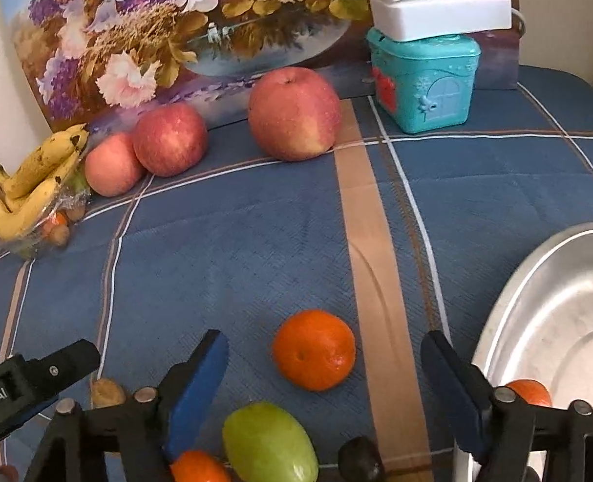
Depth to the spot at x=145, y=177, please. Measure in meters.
Depth: 0.298 m.

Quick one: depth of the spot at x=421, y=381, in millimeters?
I'd say 131 mm.

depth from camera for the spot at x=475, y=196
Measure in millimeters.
Around 178 mm.

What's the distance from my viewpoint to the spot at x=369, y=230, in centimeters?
I'd say 18.2 cm.

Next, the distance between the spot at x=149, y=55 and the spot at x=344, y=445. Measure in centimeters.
It comes to 36.9 cm.

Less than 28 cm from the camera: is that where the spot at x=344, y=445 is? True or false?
True.

